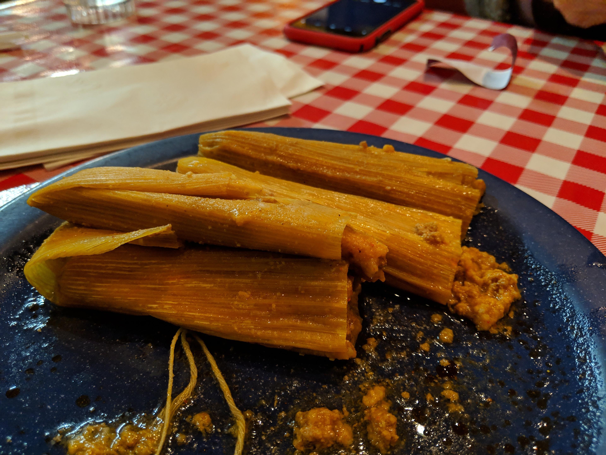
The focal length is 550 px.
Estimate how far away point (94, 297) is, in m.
0.219
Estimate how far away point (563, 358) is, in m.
0.207
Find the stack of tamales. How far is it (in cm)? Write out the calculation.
Location: (257, 236)
Edge pixels: (28, 262), (468, 222)
Apparent size = √((468 − 28)² + (262 − 222)²) = 442 px
True size ≈ 17.7 cm
Depth = focal length × true size ÷ apparent size = 550 × 17.7 ÷ 442 = 22.0 cm
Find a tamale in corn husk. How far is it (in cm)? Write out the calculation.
Location: (209, 213)
Edge pixels: (33, 194), (386, 250)
Apparent size = √((386 − 33)² + (250 − 194)²) = 357 px
True size ≈ 14.0 cm
Depth = focal length × true size ÷ apparent size = 550 × 14.0 ÷ 357 = 21.6 cm
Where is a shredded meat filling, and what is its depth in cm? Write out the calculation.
Location: (483, 289)
Edge pixels: (476, 248), (489, 329)
Apparent size = √((489 − 476)² + (329 − 248)²) = 82 px
True size ≈ 3.4 cm
Depth = focal length × true size ÷ apparent size = 550 × 3.4 ÷ 82 = 22.8 cm
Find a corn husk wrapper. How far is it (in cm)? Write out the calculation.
Location: (201, 287)
Edge pixels: (31, 258), (346, 313)
Apparent size = √((346 − 31)² + (313 − 258)²) = 320 px
True size ≈ 12.5 cm
Depth = focal length × true size ÷ apparent size = 550 × 12.5 ÷ 320 = 21.5 cm
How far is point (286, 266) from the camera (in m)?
0.214
